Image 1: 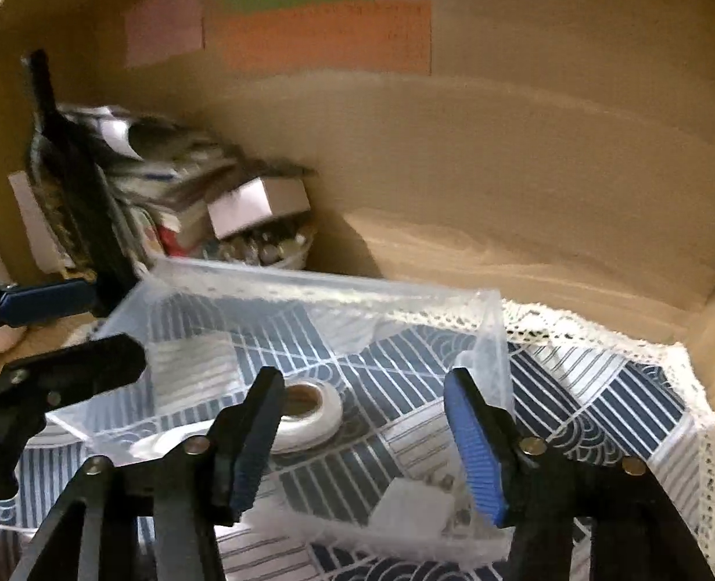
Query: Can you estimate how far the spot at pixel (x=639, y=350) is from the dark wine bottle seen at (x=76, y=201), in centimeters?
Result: 53.2 centimetres
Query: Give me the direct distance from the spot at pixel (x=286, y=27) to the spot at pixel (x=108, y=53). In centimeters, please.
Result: 30.0 centimetres
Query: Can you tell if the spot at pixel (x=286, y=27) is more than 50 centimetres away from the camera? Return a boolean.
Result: False
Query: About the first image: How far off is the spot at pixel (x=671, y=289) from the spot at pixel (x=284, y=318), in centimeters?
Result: 36.9 centimetres
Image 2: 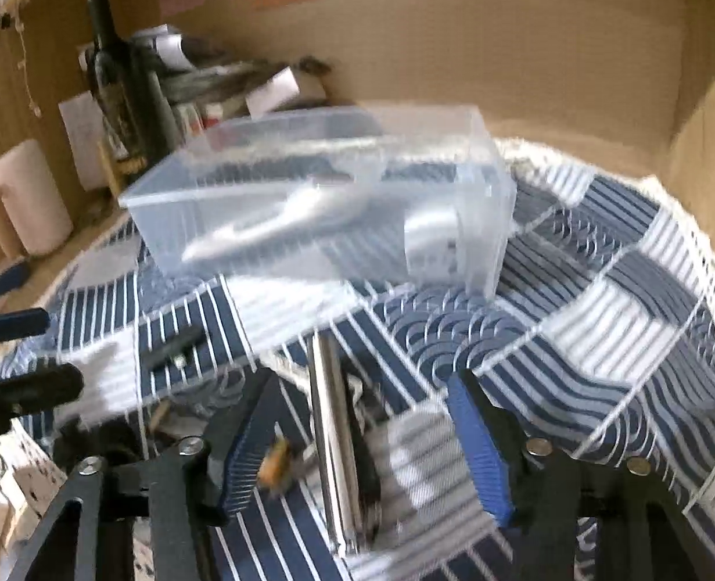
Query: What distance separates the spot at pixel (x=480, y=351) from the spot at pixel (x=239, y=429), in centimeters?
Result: 13.8 centimetres
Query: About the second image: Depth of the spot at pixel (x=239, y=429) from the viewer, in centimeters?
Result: 8.2 centimetres
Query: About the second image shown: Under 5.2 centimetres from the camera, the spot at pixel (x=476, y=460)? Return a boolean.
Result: False
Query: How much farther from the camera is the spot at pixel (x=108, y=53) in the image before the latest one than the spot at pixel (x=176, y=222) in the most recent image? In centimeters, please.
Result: 10.5 centimetres
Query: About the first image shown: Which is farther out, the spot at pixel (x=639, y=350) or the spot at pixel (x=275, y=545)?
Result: The spot at pixel (x=639, y=350)
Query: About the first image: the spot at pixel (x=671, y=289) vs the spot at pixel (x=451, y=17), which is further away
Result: The spot at pixel (x=671, y=289)
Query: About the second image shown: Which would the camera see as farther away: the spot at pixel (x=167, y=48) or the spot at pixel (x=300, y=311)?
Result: The spot at pixel (x=167, y=48)
